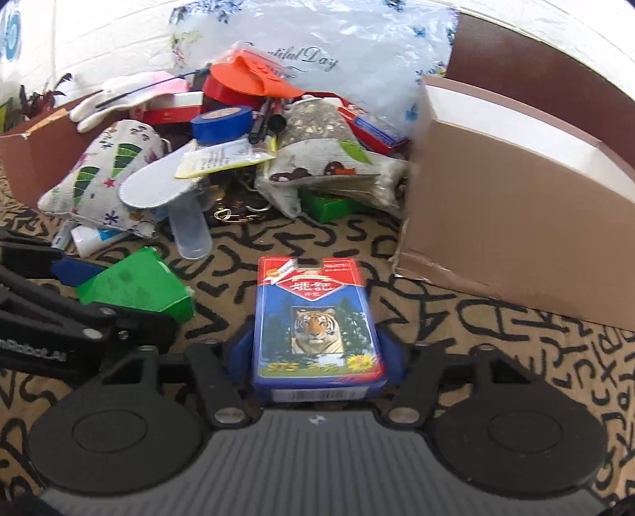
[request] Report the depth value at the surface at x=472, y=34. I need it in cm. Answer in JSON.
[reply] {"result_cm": 28.1}
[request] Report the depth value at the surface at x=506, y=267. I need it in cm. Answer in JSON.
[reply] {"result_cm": 17.5}
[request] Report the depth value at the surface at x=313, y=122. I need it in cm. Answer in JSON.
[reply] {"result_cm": 23.3}
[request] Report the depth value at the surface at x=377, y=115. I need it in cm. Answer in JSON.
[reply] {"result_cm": 39.8}
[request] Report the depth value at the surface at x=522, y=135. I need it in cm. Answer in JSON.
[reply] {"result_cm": 31.7}
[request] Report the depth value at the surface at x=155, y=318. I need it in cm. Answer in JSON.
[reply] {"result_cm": 12.6}
